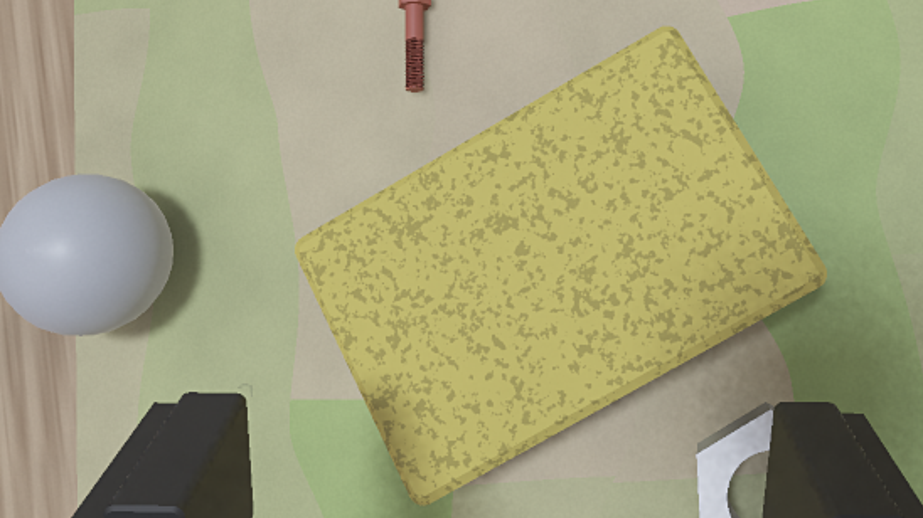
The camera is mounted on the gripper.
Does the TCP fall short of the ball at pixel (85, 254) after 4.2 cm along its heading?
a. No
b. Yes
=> b
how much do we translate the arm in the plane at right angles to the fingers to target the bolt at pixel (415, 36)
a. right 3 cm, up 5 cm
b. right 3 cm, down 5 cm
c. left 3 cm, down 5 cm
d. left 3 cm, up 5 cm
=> d
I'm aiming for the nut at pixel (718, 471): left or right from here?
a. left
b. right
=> b
